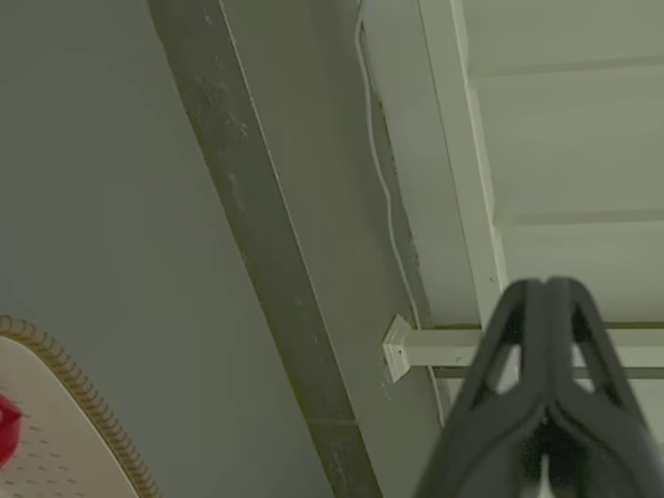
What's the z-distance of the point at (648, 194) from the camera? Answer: 97.3 centimetres.
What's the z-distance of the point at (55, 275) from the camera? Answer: 62.7 centimetres.
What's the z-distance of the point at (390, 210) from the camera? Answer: 101.7 centimetres.
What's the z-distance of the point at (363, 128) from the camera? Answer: 99.6 centimetres.
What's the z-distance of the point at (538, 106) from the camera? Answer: 99.2 centimetres.
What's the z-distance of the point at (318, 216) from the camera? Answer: 86.7 centimetres.
